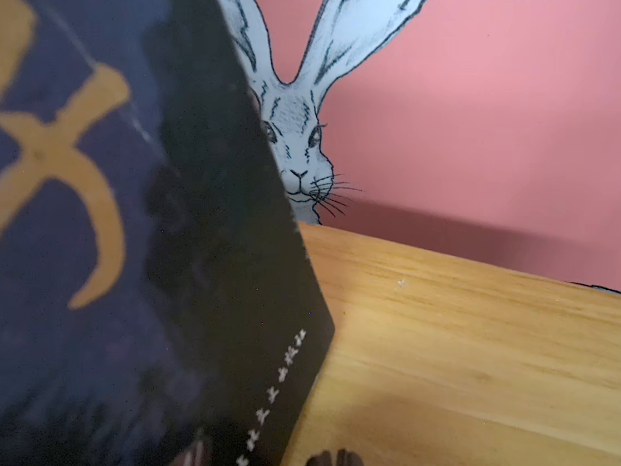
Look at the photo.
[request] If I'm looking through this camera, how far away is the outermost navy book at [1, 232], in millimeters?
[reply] 43 mm.
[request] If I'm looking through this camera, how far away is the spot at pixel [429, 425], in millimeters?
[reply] 105 mm.
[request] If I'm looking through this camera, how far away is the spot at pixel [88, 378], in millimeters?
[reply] 52 mm.
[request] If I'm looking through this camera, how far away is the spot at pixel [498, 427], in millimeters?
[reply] 104 mm.
